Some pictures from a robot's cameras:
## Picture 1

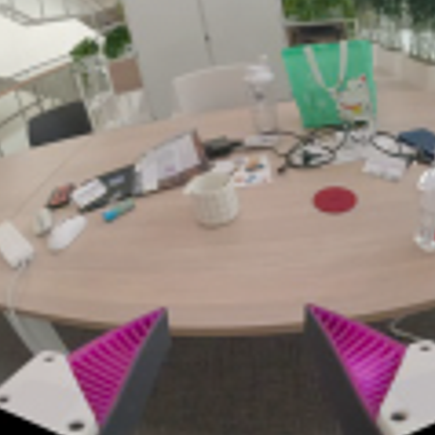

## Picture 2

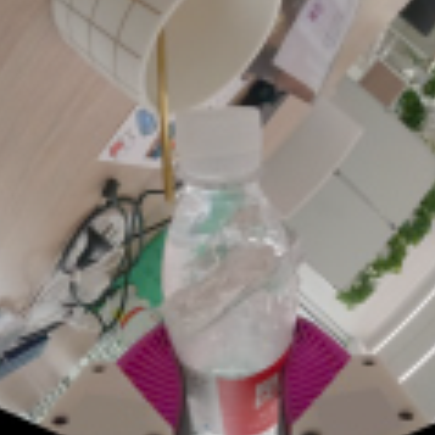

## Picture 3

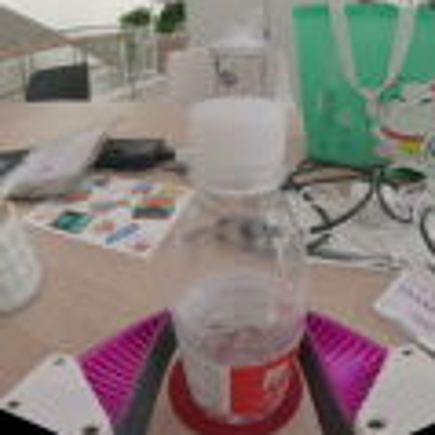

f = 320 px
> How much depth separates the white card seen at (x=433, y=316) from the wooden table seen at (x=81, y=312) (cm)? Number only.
4.1
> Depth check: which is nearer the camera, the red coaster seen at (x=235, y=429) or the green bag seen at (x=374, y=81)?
red coaster
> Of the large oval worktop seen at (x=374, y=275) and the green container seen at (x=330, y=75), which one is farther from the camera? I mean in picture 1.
green container
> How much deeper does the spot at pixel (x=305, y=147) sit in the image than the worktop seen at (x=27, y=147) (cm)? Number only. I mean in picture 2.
68.8
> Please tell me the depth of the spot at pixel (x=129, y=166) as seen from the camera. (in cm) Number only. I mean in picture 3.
47.9
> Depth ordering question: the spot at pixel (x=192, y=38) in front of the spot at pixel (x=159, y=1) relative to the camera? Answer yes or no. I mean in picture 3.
yes
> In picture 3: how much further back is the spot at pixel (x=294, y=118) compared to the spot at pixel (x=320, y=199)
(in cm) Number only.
30.1
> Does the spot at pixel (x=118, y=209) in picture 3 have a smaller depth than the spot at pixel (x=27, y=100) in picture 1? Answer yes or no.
yes
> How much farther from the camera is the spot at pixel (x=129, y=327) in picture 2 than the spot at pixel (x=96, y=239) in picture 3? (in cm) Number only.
19.5
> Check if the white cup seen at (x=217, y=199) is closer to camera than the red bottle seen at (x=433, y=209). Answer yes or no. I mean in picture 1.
no
